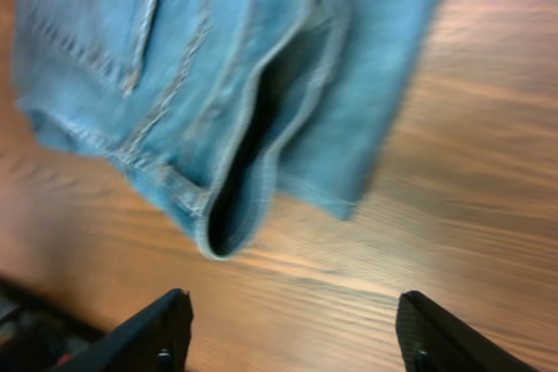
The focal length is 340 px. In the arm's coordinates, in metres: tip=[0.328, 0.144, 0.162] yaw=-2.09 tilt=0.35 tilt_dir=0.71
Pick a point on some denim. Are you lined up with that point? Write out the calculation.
Denim: pixel (230, 96)
Spot straight below the gripper: (370, 165)
Offset right in the image ≈ -0.070 m
Offset up in the image ≈ 0.051 m
Image right, in the arm's axes = (cos(yaw), sin(yaw)) = (cos(-2.09), sin(-2.09)) = (-0.496, -0.868)
Image up, in the arm's axes = (-sin(yaw), cos(yaw)) = (0.868, -0.496)
Move = offset right × image right + offset up × image up = -0.070 × (-0.496, -0.868) + 0.051 × (0.868, -0.496) = (0.079, 0.035) m
Target = tip + move = (0.328, 0.144) + (0.079, 0.035) = (0.407, 0.179) m
Length of the move = √(0.079² + 0.035²) = 0.086 m
Lined up (within 0.02 m)? 0.086 ≥ 0.02, so no
